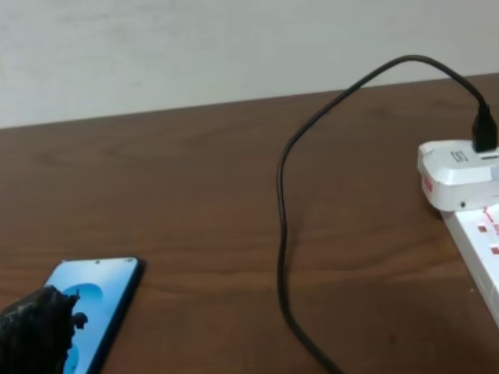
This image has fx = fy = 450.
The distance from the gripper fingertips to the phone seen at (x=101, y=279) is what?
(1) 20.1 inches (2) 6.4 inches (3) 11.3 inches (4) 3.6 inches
3
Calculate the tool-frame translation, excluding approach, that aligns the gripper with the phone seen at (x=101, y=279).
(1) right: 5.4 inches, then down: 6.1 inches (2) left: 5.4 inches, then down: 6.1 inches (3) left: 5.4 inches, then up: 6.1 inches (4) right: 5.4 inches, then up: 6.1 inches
2
